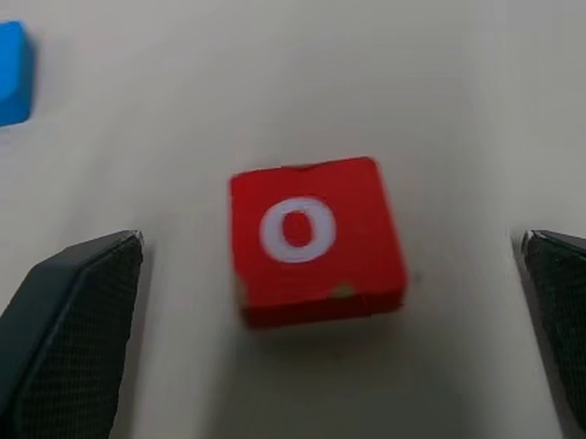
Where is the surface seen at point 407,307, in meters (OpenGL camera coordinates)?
(0.021, -0.016, -0.103)

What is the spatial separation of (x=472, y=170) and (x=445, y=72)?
0.095 feet

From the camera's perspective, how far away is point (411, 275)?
0.106m

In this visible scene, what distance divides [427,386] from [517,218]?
1.54 inches

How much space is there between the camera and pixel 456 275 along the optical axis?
106 mm

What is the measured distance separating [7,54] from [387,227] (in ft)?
0.334

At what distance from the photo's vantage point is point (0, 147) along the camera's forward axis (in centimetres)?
12.8

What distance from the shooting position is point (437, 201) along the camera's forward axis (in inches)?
4.50

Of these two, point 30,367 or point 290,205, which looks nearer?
point 30,367

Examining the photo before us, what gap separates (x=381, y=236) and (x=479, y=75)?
0.058 metres

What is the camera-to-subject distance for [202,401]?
0.095 meters

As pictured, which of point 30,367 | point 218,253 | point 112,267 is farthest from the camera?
point 218,253

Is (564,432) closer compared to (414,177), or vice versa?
(564,432)

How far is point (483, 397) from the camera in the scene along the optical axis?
0.095 meters

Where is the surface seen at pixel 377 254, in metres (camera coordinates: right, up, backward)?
(0.014, -0.006, -0.096)

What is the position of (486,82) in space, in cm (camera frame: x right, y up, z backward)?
(4.5, 3.2, -13.1)

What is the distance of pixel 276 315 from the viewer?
95 millimetres

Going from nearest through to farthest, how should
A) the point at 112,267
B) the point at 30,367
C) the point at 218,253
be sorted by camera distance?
the point at 30,367
the point at 112,267
the point at 218,253

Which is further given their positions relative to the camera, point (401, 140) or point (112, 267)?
point (401, 140)

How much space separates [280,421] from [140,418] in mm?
23

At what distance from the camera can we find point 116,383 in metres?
0.093

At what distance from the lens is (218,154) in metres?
0.123
